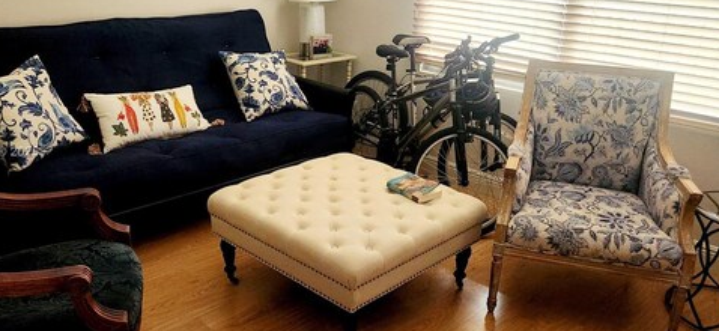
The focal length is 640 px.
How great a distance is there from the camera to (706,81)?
2.81 metres

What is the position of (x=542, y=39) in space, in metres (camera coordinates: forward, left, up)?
(3.32, -0.93, 0.64)

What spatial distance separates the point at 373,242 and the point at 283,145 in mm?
1219

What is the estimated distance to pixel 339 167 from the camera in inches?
110

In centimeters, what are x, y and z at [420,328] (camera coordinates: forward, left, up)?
(240, -22, -60)

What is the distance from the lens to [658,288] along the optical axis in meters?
2.75

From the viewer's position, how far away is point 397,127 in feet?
11.9

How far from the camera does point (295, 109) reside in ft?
11.7

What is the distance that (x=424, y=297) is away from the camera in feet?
8.54

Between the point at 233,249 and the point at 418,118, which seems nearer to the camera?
the point at 233,249

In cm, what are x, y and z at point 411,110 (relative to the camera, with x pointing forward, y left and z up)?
(378, -30, 32)

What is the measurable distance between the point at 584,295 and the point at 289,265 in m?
1.25

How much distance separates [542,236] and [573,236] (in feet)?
0.35

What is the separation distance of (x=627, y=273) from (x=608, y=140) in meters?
0.65

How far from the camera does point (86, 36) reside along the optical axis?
10.1 feet

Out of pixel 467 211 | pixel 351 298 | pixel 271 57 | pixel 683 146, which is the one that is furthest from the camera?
pixel 271 57

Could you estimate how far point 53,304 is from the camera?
167 cm

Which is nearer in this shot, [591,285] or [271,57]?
[591,285]

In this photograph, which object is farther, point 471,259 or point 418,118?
point 418,118

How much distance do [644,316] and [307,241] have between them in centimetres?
136

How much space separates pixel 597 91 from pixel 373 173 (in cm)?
100

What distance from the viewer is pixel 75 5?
321 centimetres

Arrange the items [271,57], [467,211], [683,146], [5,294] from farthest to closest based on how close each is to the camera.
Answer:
[271,57], [683,146], [467,211], [5,294]
